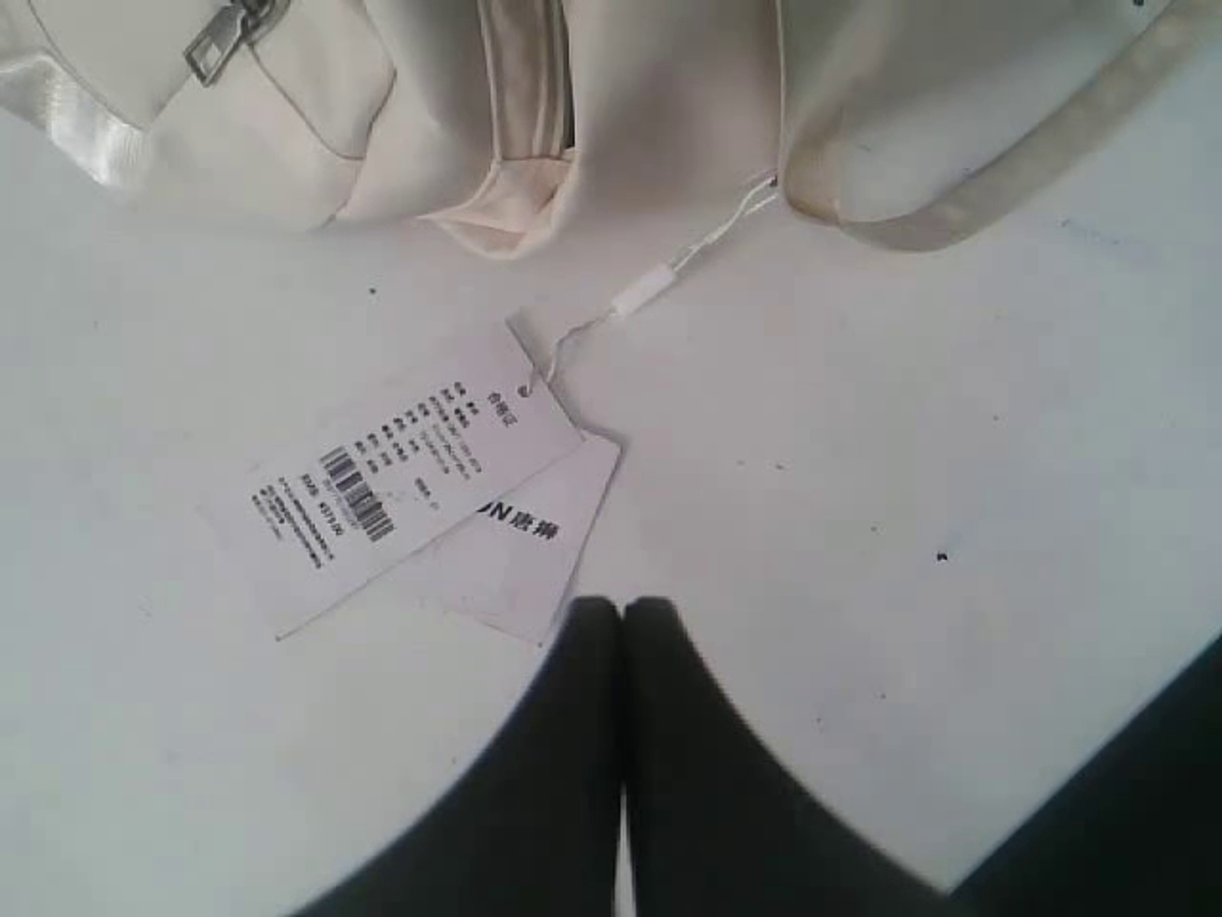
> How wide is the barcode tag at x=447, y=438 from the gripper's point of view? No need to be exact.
about 5 cm
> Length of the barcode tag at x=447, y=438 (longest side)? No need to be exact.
about 10 cm
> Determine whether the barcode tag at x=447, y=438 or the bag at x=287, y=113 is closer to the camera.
the bag
